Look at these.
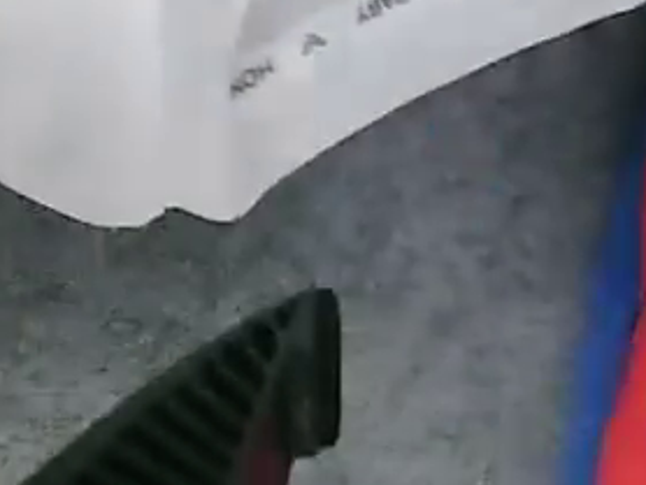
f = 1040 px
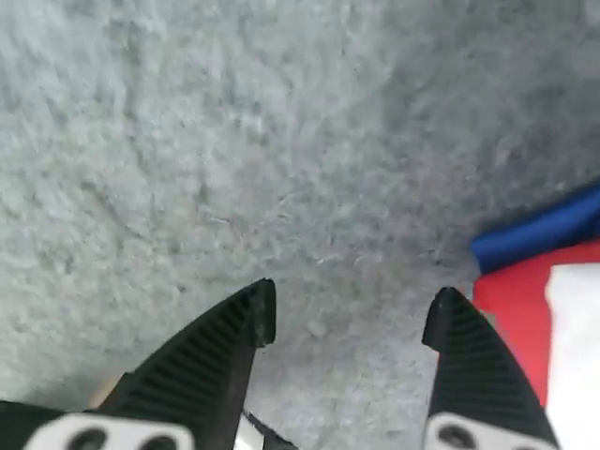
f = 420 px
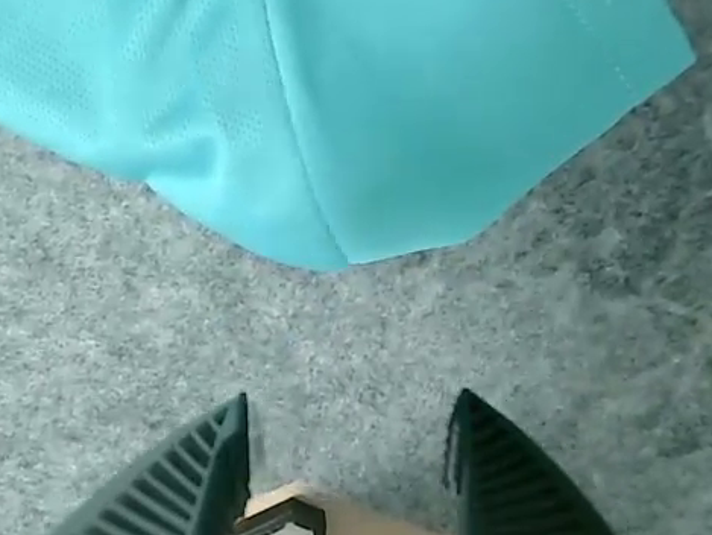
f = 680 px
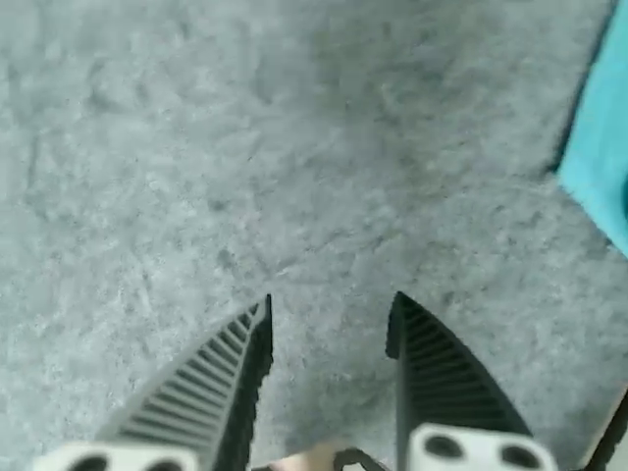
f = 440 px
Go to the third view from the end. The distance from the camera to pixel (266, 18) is 14.3 cm.
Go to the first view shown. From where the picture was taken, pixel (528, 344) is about 28.0 cm away.
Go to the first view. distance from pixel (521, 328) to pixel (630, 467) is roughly 4.6 cm
